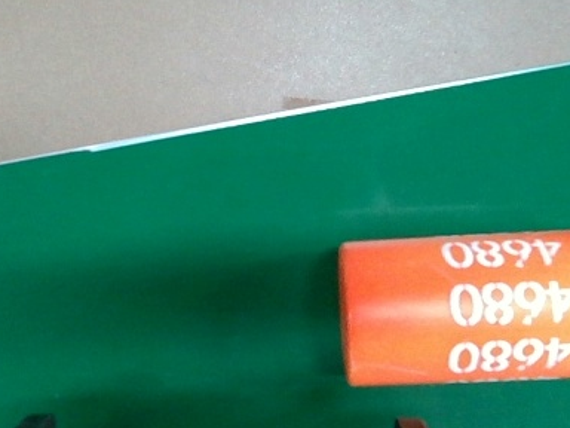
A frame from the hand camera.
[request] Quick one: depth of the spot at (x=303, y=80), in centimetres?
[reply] approximately 26.7 centimetres
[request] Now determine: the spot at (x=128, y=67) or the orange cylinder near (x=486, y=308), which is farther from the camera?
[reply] the spot at (x=128, y=67)
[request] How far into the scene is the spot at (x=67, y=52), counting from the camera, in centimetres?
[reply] approximately 26.9 centimetres
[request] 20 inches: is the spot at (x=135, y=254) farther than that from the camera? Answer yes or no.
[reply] no
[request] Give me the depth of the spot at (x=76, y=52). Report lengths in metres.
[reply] approximately 0.269 metres
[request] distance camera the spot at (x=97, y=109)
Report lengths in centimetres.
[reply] approximately 27.1 centimetres
